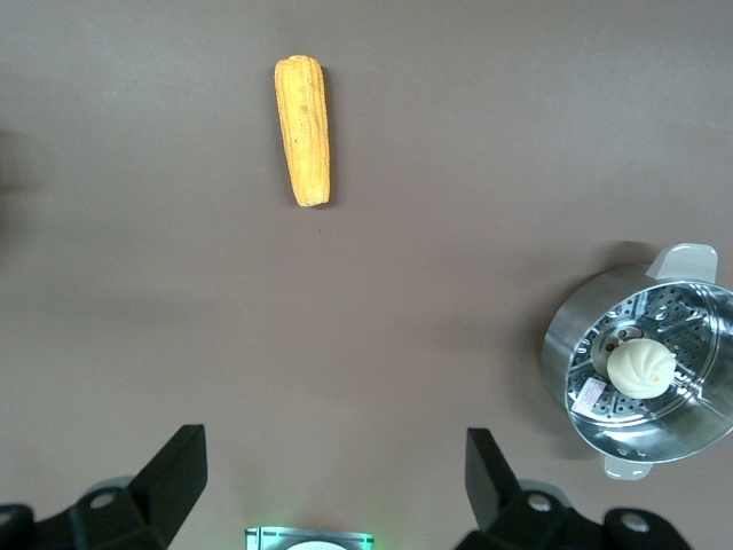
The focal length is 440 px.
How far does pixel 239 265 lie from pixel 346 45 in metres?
0.28

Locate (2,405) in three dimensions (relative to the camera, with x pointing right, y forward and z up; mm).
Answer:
(-505, 605, -177)

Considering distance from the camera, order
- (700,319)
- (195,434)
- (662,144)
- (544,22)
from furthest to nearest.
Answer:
(700,319) > (662,144) > (544,22) > (195,434)

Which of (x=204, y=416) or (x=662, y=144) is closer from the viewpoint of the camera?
(x=662, y=144)

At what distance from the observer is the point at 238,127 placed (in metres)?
0.51

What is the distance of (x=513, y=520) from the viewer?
98mm

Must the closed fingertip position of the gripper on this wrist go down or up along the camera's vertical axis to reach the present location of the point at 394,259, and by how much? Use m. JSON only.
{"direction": "up", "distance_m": 0.081}

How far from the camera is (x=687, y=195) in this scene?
0.53 m

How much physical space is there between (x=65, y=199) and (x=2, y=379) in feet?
0.90

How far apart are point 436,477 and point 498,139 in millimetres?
476

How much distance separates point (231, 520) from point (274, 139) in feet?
1.83

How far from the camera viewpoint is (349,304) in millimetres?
568

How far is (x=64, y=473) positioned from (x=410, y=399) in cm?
51.4

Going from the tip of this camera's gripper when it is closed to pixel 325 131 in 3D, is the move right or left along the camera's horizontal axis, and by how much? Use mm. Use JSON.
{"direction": "left", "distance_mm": 37}

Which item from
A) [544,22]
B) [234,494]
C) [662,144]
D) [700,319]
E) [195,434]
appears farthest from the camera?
[234,494]

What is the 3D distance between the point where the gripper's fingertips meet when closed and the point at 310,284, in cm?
40.4

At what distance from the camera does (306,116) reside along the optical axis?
46.2cm

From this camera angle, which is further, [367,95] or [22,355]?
[22,355]

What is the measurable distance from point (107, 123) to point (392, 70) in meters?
0.33

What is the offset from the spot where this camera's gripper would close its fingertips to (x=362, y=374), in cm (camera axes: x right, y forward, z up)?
(0.1, 43.4, -7.1)

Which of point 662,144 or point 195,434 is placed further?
point 662,144

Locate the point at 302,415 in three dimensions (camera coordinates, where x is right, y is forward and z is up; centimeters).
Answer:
(-9.2, 61.5, -19.2)

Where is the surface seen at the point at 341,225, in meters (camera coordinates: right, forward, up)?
(-0.033, 0.539, 0.063)

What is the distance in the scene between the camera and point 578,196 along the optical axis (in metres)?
0.53

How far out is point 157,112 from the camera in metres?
0.50

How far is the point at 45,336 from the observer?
0.58 metres

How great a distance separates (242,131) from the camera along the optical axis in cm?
50.7
